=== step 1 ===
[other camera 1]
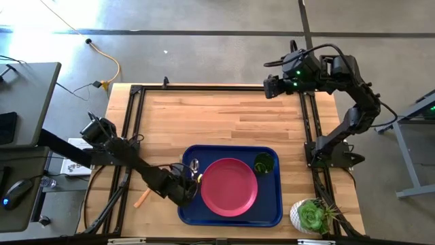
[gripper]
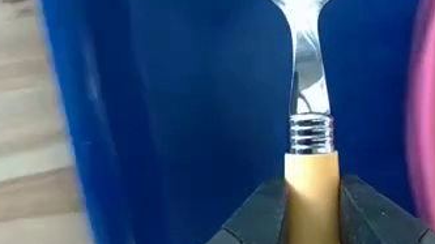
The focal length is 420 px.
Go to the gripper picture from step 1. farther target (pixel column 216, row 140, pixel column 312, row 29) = pixel column 216, row 140
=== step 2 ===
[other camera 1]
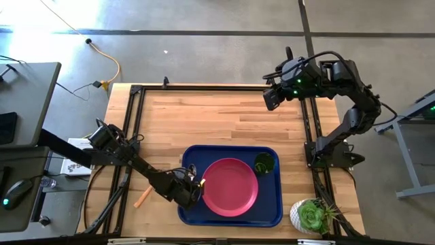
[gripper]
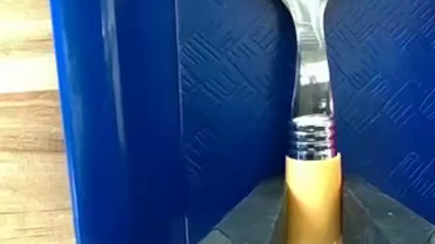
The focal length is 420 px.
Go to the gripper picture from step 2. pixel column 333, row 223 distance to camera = 4 in
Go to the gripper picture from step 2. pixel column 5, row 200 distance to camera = 4 in
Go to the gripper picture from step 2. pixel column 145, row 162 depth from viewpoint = 4 in
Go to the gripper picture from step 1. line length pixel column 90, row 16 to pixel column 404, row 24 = 5 in
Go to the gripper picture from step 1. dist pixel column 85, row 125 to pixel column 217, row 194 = 2 in
